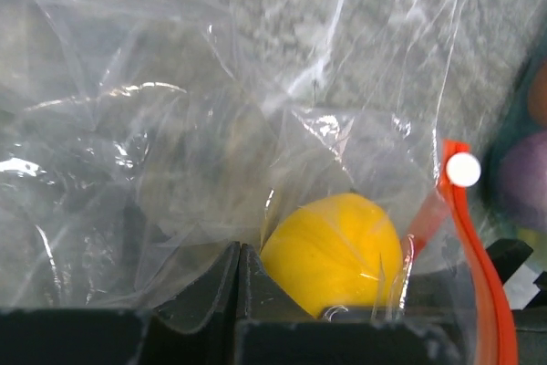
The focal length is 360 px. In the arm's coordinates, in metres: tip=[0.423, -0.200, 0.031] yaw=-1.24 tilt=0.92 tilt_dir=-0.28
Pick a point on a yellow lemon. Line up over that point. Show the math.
Yellow lemon: pixel (331, 255)
Going straight down, the gripper lands at: (220, 242)
Offset right in the image: about 0.019 m
Offset up in the image: about 0.003 m
Image right, in the arm's axes = (cos(yaw), sin(yaw)) = (cos(-1.24), sin(-1.24)) = (0.325, -0.946)
Image up, in the arm's axes = (-sin(yaw), cos(yaw)) = (0.946, 0.325)
Move = offset right * image right + offset up * image up = 0.019 * (0.325, -0.946) + 0.003 * (0.946, 0.325) = (0.009, -0.017) m
New position = tip + move = (0.423, -0.200) + (0.009, -0.017) = (0.432, -0.217) m
Length of the move = sqrt(0.009^2 + (-0.017)^2) = 0.019 m
Lined up before moving (within 0.02 m)? 0.019 < 0.02, so yes
